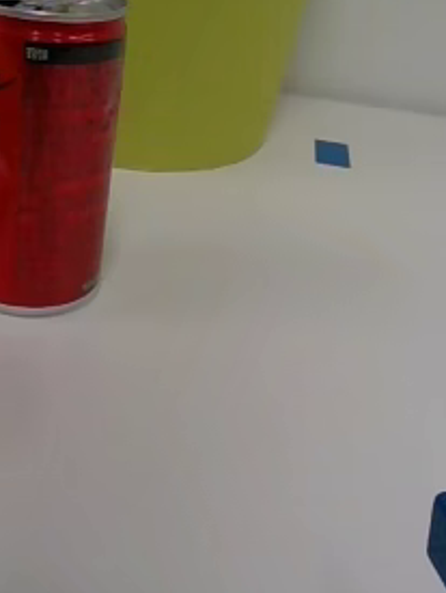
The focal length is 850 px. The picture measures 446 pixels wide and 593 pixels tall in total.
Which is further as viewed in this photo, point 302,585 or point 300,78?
point 300,78

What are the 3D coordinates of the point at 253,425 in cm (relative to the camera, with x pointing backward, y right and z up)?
(-26.1, 0.9, -3.9)

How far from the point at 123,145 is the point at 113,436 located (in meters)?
0.199

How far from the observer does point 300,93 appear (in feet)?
1.877

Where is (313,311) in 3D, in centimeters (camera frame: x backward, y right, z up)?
(-32.7, 3.3, -0.6)

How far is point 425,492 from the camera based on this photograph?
250mm

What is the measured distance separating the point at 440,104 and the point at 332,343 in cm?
31.8

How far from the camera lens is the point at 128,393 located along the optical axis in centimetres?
26.4

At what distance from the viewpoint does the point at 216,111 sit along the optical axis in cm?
41.4

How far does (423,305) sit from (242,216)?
0.302ft

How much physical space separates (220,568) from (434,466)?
0.266 ft

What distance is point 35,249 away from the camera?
0.903ft

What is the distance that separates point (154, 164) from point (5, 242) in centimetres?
15.5

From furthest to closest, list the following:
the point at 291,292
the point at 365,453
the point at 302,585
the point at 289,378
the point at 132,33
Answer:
the point at 132,33 → the point at 291,292 → the point at 289,378 → the point at 365,453 → the point at 302,585

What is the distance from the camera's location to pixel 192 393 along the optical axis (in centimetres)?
27.0

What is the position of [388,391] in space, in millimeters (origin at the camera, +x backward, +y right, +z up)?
(-290, 54, -31)

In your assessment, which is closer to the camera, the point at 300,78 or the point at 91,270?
the point at 91,270

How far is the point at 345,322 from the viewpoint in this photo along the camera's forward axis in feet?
1.060

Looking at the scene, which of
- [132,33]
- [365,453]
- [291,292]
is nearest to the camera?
[365,453]

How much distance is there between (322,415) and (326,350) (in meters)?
0.038

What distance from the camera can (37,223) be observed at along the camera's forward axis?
27.0 cm

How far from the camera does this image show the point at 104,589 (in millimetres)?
198
